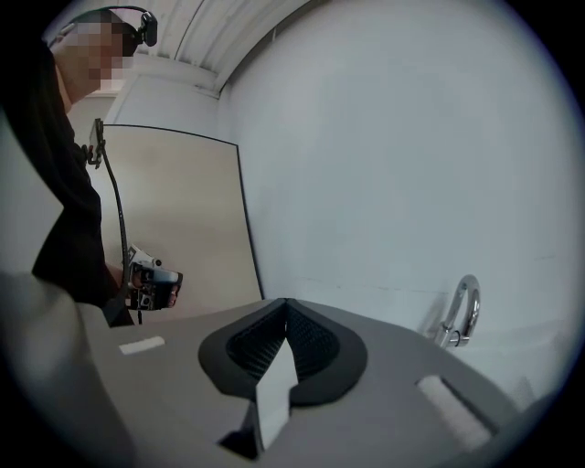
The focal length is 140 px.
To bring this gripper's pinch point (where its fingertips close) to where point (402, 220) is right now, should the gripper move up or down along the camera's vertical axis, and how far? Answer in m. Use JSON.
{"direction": "up", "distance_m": 0.078}

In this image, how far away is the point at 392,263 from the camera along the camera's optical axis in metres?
0.339

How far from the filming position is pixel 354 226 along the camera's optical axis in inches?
16.39

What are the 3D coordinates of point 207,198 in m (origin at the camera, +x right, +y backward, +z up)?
(-0.448, -0.670, 0.168)

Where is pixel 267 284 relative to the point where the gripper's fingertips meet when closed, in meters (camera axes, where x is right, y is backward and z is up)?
(-0.118, -0.617, -0.251)

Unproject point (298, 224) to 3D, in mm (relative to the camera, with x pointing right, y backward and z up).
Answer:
(35, -567, 23)

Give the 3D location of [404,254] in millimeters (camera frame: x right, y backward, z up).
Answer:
(320, -317, -69)

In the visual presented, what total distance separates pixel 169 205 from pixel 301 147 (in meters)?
0.666

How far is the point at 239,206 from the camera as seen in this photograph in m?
0.800

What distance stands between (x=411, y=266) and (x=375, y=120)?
0.463 metres

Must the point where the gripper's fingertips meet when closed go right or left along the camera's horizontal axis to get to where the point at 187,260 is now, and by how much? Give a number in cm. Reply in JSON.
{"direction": "left", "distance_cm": 45.9}

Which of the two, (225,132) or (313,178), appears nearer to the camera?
(313,178)

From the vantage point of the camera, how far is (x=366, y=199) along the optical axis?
384 millimetres

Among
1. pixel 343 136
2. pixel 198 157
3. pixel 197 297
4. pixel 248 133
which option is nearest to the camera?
pixel 343 136

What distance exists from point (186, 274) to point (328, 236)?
627mm

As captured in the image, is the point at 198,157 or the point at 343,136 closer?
the point at 343,136

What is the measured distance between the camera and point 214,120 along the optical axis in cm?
112.1

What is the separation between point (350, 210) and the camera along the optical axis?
0.421m

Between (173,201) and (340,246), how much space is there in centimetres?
76.8

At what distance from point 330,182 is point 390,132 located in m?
0.256

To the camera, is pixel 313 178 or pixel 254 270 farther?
pixel 254 270

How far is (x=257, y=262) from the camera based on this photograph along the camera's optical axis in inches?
30.48

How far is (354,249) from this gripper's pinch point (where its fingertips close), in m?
0.378

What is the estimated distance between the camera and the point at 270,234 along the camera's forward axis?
2.265 ft

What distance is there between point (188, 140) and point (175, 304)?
906mm

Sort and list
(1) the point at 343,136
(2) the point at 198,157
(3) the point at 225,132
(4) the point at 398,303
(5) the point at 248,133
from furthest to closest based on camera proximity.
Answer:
(3) the point at 225,132
(5) the point at 248,133
(2) the point at 198,157
(1) the point at 343,136
(4) the point at 398,303

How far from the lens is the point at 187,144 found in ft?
2.083
